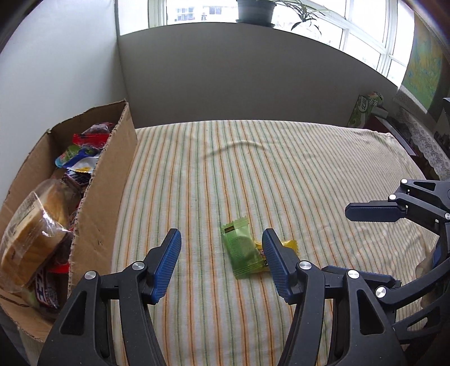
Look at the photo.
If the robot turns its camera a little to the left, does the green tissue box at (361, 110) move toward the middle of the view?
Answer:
no
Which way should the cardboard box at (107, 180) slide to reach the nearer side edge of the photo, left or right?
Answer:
left
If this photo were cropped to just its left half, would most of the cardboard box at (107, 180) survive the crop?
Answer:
yes
